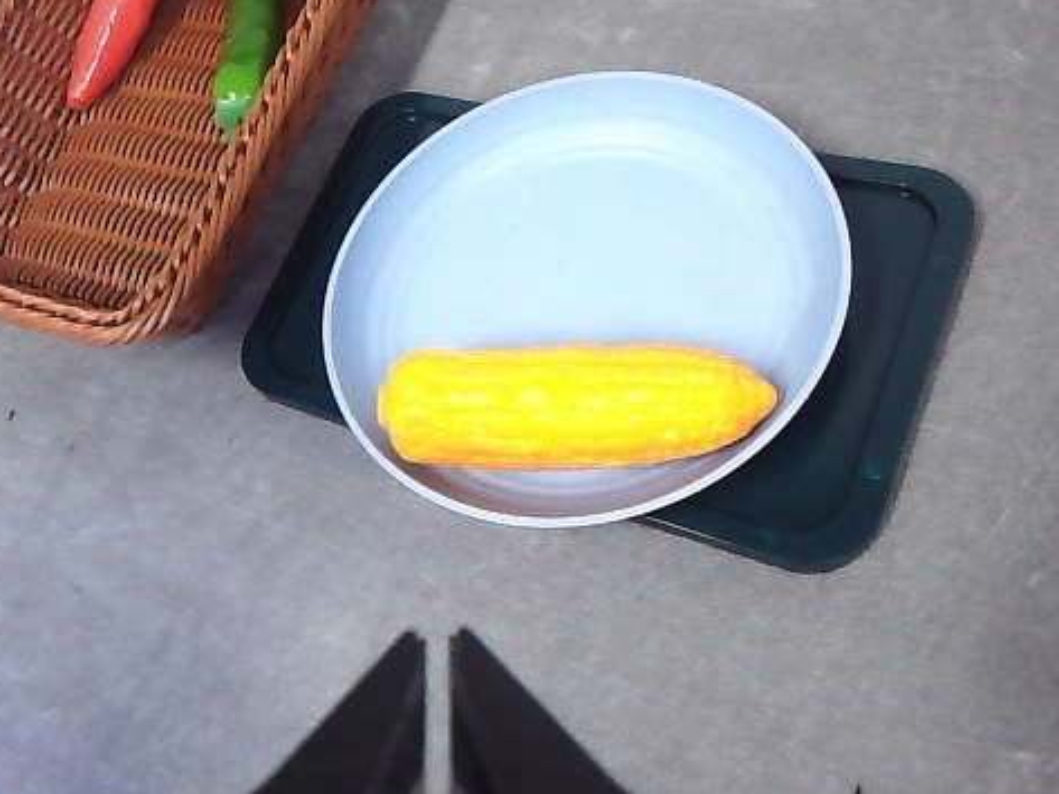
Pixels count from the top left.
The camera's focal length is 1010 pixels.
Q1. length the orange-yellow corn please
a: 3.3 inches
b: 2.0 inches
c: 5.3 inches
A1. c

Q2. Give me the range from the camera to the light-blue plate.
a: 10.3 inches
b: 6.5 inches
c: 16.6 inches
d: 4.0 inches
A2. c

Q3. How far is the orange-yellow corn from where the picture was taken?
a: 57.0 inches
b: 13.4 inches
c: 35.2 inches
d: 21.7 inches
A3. b

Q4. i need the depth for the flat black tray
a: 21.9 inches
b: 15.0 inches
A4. b

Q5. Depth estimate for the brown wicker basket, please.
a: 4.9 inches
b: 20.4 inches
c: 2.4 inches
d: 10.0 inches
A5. b

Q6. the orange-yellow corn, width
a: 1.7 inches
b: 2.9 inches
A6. a

